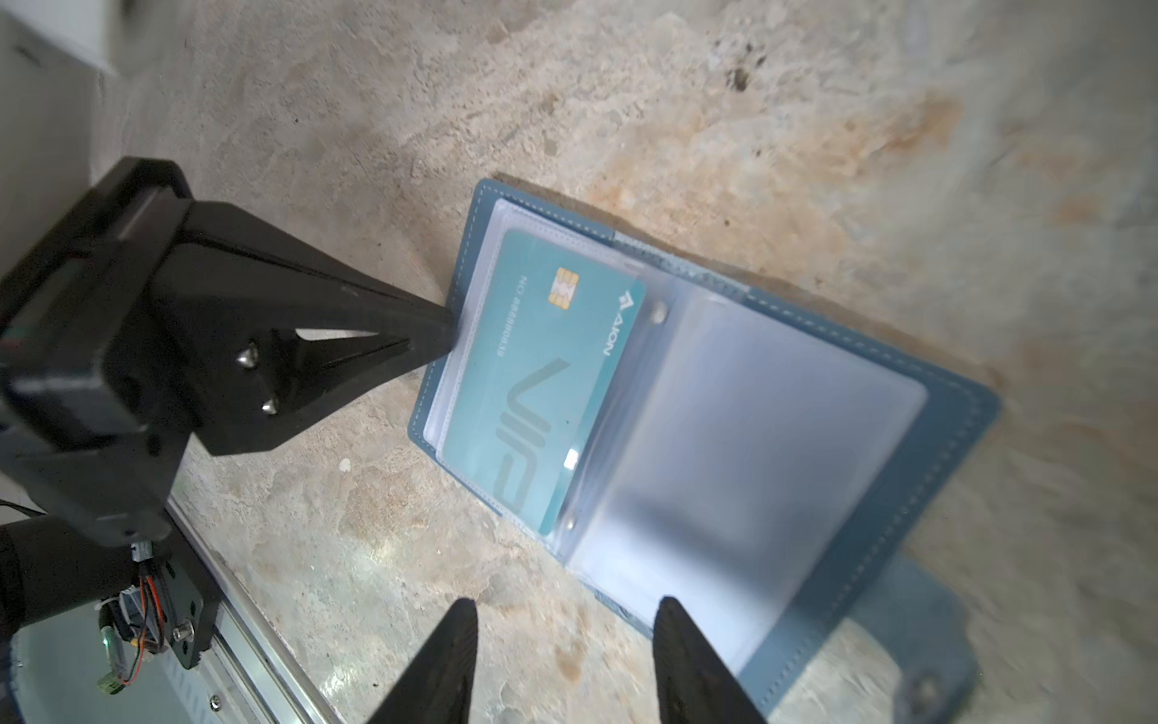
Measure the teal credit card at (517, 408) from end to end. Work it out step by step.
Actual size ~ 8.6 cm
Edges: (485, 492), (579, 253)
Size in pixels = sqrt((579 - 485)**2 + (492 - 253)**2) = 257 px
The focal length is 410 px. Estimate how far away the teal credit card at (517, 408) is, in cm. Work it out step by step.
Distance = focal length * actual size / size in pixels = 410 * 8.6 / 257 = 13.7 cm
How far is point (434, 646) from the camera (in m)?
0.08
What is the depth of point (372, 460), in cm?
19.6
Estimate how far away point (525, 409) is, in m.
0.14
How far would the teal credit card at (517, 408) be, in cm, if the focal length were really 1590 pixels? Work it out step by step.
Distance = focal length * actual size / size in pixels = 1590 * 8.6 / 257 = 53.2 cm
